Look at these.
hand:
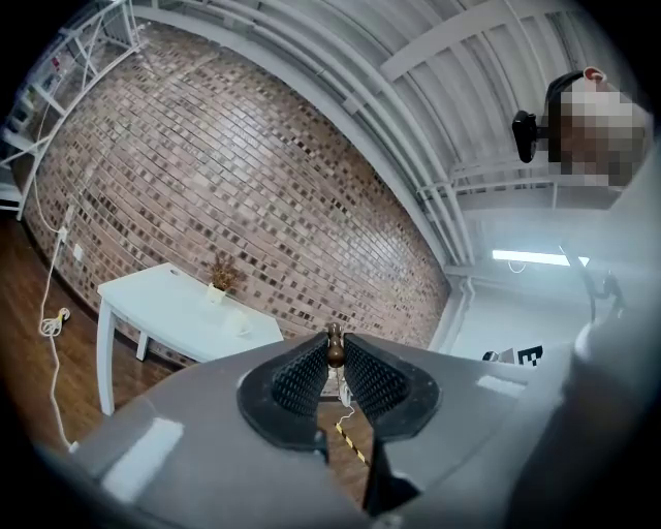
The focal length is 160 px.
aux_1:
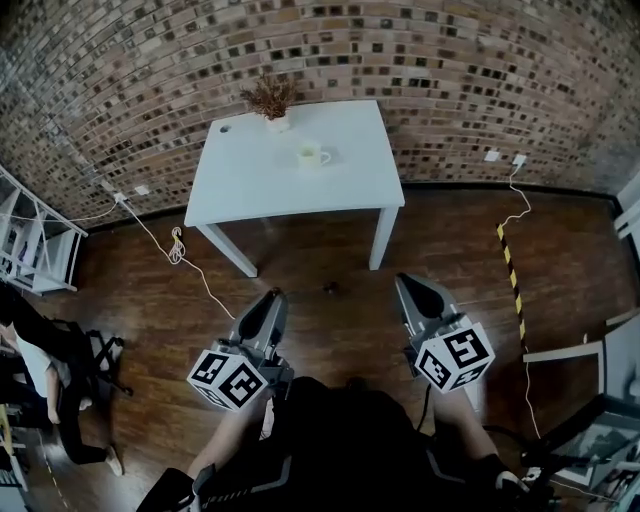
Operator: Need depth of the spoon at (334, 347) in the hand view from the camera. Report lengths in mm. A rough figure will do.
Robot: 104 millimetres.
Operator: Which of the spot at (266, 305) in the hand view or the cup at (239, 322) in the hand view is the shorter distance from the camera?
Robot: The cup at (239, 322) in the hand view.
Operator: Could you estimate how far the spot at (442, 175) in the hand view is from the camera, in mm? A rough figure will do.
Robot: 1191 millimetres.
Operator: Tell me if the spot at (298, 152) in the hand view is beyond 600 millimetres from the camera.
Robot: Yes.
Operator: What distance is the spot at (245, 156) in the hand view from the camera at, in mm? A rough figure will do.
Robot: 847 millimetres.
